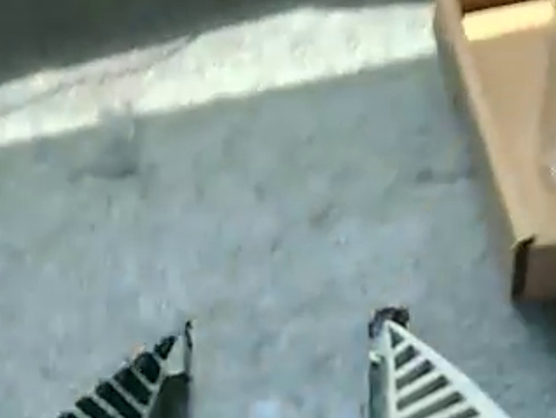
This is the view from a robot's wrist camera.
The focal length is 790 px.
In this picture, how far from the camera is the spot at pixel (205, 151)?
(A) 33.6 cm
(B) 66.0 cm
A
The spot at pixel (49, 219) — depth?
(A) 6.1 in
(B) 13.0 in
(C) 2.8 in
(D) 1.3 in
B
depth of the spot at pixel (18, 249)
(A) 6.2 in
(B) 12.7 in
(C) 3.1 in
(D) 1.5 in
B
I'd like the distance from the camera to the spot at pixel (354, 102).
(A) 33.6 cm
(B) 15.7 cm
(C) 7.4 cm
A
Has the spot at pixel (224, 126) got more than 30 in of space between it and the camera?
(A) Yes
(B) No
B
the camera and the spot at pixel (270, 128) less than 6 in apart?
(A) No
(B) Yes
A
